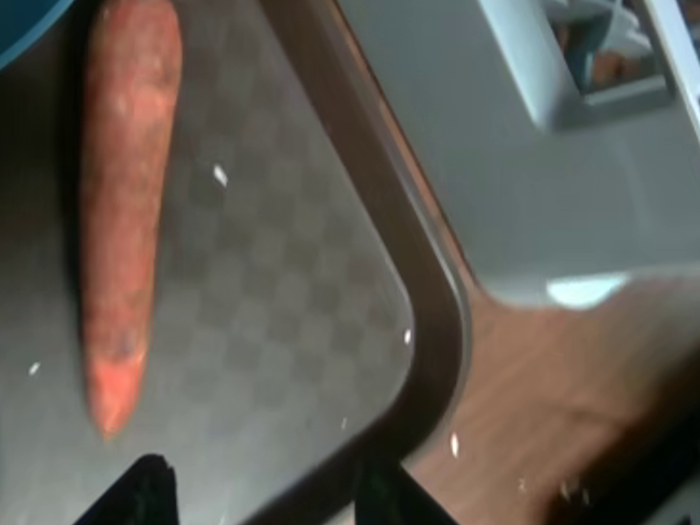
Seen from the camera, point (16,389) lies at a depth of 17.1 cm.
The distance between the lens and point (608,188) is 18.4 cm.
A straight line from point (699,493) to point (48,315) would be 26.4 cm long.
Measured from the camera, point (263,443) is 20.8 cm away.
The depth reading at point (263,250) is 20.7 cm.
